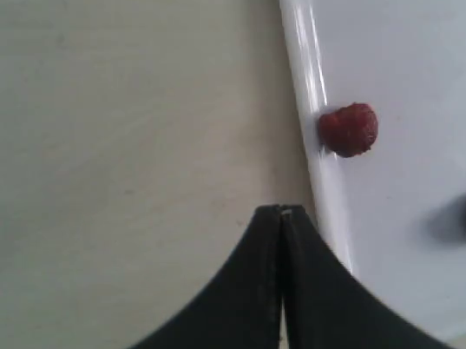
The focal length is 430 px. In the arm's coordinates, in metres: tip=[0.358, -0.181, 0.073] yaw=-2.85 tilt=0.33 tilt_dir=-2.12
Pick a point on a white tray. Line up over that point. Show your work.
White tray: at (400, 22)
Where the gripper would land: (231, 162)
Offset right in the picture ~ 0.091 m
Offset up in the picture ~ 0.070 m
Picture right, in the arm's axes = (cos(yaw), sin(yaw)) = (cos(-2.85), sin(-2.85)) = (-0.958, -0.287)
Picture up, in the arm's axes = (-sin(yaw), cos(yaw)) = (0.287, -0.958)
Move = offset right * picture right + offset up * picture up = 0.091 * (-0.958, -0.287) + 0.070 * (0.287, -0.958) = (-0.067, -0.093) m
Target = tip + move = (0.358, -0.181) + (-0.067, -0.093) = (0.291, -0.274) m
Length of the move = sqrt((-0.067)**2 + (-0.093)**2) = 0.115 m
Lined up before the move (within 0.02 m)? 0.115 >= 0.02, so no
